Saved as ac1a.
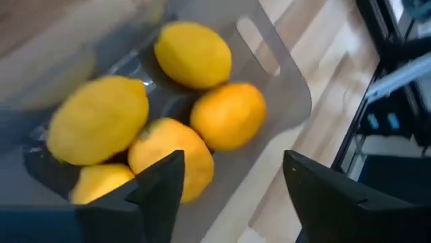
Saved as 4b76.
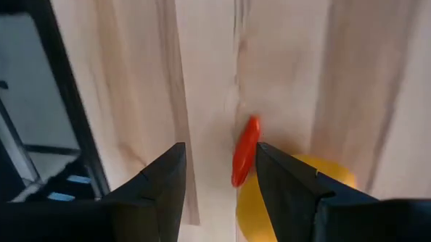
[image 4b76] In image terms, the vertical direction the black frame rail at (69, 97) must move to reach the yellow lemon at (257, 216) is down.
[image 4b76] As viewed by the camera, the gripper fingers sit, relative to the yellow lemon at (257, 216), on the left.
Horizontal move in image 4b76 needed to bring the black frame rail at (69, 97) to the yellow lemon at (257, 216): right.
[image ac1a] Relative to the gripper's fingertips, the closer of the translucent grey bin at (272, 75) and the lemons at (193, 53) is the lemons.
